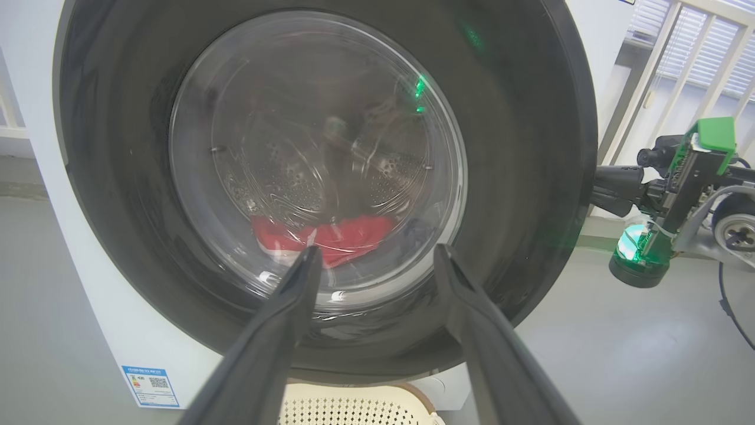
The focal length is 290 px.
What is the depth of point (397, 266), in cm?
36.7
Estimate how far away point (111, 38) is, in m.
0.21
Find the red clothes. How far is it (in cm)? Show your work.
Location: (337, 234)
Edge pixels: (259, 242), (381, 240)
Apparent size = √((381 - 259)² + (242 - 240)²) = 122 px
Physical size ≈ 16.3 cm
Depth = focal length × physical size / apparent size = 290 × 16.3 / 122 = 38.7 cm
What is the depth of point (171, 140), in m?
0.29
